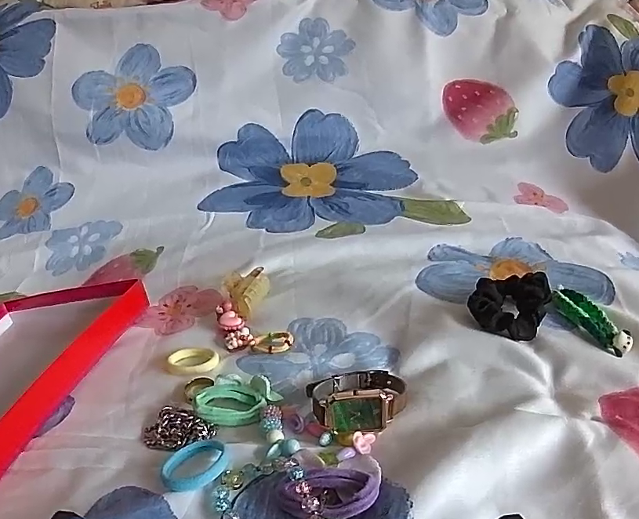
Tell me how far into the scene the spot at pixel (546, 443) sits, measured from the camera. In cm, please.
Roughly 22.5 cm from the viewpoint.

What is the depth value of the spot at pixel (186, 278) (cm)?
Its depth is about 46.8 cm.

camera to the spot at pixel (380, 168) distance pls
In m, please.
About 0.659 m from the camera.

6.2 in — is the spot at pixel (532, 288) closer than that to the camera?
No.

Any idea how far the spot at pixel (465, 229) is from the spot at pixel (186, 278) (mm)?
roughly 300 mm

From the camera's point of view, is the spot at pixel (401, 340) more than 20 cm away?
Yes.

